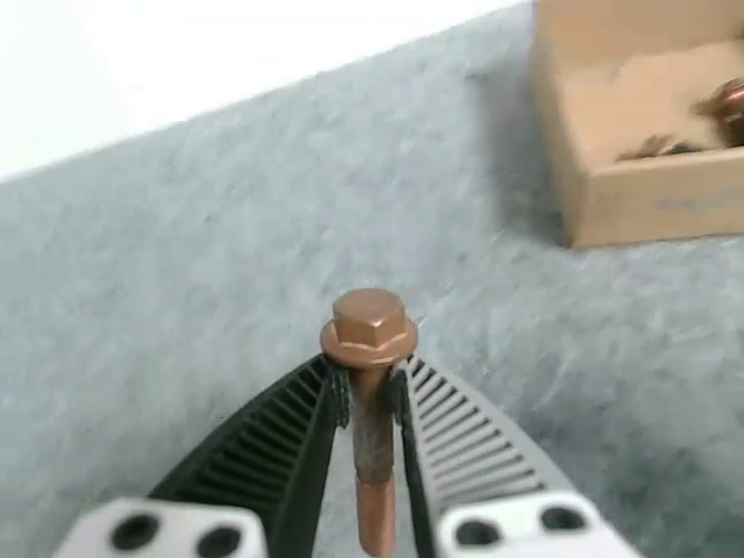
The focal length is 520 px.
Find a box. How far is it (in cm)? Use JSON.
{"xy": [623, 70], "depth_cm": 34.0}
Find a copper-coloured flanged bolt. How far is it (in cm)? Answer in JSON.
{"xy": [370, 334], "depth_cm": 10.3}
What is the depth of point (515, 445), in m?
0.09
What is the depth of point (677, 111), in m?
0.31
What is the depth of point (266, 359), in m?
0.27
